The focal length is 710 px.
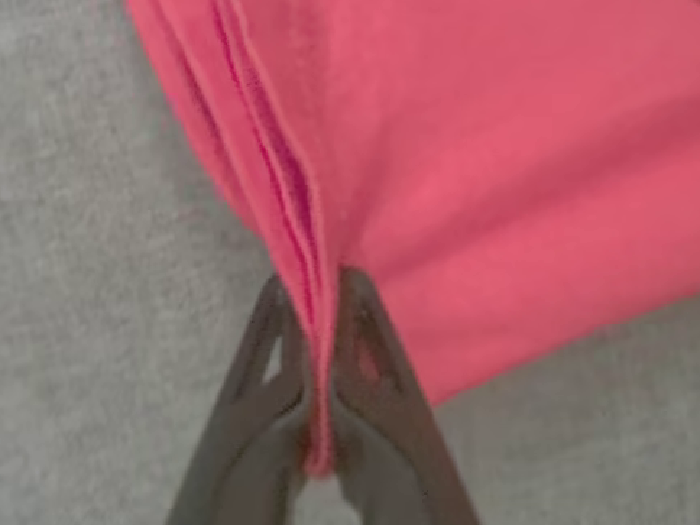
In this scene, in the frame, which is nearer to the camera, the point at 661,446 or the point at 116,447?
the point at 116,447

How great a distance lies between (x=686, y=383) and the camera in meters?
0.142

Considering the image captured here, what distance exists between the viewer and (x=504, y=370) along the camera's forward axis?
0.434ft

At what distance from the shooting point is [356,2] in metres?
0.127

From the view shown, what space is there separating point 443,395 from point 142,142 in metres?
0.070

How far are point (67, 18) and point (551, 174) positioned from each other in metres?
0.091

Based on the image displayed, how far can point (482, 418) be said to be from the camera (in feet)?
0.440

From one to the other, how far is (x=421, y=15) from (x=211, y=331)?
0.226 ft

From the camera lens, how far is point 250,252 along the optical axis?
0.124 metres

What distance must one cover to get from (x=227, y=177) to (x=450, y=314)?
0.151 feet

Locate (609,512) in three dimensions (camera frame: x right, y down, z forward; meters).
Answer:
(0.050, 0.048, 0.141)

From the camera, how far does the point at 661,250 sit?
134mm

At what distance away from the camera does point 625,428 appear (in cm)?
14.0

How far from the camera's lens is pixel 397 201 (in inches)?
4.88

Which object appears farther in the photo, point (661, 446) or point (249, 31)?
point (661, 446)

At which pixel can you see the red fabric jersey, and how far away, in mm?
(550, 110), 129 mm

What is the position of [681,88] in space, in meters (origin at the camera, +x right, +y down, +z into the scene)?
(0.062, -0.032, 0.132)
